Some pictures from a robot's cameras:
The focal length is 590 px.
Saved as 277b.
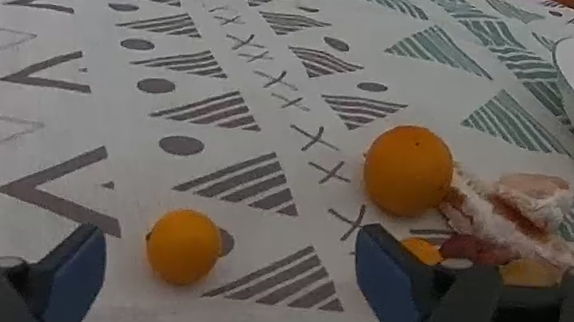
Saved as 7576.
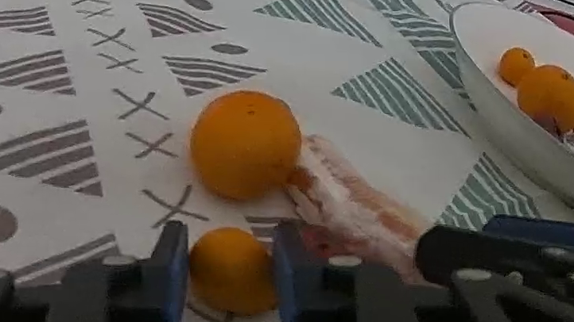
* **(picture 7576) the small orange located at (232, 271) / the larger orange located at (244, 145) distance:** 6 centimeters
